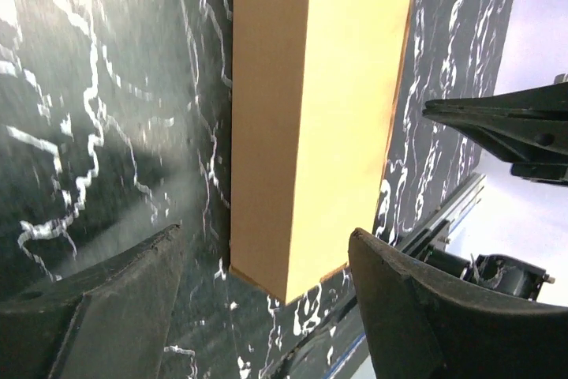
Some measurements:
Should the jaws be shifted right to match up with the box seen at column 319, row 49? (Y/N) Y
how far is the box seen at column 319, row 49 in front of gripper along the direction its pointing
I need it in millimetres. ~63 millimetres
